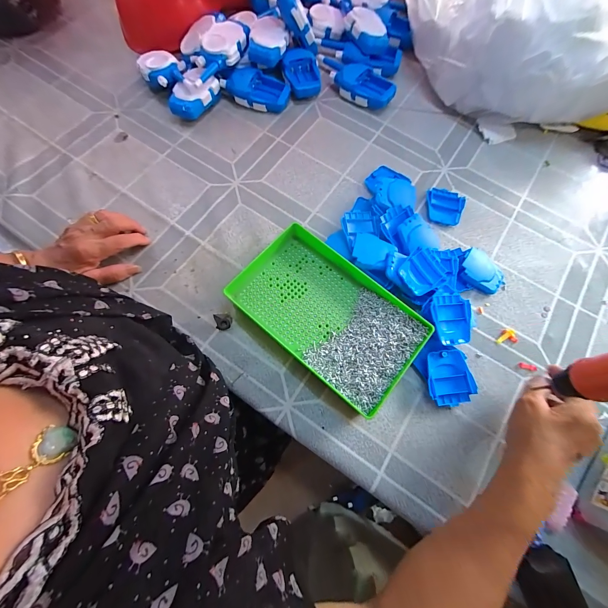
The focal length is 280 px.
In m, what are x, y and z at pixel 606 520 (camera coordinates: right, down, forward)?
(0.308, 0.221, 0.281)

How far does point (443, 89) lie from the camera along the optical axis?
1.558 ft

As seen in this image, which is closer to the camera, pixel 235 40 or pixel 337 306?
pixel 337 306

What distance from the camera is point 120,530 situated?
0.140m

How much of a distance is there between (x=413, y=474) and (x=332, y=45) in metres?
0.731

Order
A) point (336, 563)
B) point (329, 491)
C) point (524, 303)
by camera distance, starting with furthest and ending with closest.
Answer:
1. point (329, 491)
2. point (336, 563)
3. point (524, 303)

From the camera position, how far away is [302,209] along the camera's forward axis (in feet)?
1.454

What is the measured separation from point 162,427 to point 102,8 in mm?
864

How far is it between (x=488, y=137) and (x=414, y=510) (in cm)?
57.8

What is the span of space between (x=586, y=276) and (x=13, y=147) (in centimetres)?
91.8

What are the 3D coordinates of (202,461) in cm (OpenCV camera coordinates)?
(-7.6, 11.8, 20.7)

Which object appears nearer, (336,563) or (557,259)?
(557,259)

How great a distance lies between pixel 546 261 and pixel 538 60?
10.83 inches

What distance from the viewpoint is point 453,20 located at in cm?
41.6

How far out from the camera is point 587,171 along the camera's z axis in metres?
0.461

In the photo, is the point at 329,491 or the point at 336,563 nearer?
the point at 336,563

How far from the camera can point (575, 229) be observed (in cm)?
42.7

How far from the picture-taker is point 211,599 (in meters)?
0.155

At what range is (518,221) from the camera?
0.439 meters

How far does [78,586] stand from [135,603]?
0.092 feet

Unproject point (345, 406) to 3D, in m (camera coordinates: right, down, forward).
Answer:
(0.054, 0.132, 0.355)

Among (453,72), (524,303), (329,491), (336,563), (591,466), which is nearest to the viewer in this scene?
(591,466)

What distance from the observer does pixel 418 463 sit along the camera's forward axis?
0.333 metres
